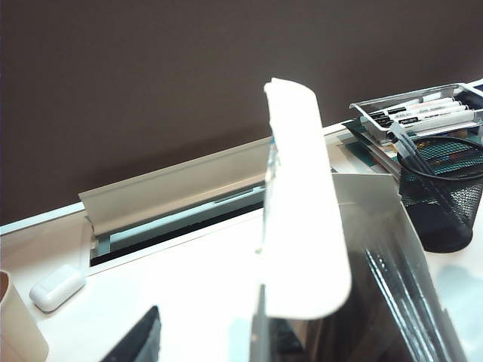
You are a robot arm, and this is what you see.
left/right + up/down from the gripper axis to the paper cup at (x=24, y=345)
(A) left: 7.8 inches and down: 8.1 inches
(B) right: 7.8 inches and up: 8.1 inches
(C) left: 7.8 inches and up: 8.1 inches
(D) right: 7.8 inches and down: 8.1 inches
(A)

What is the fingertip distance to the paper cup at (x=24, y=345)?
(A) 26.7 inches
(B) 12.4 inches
(B)

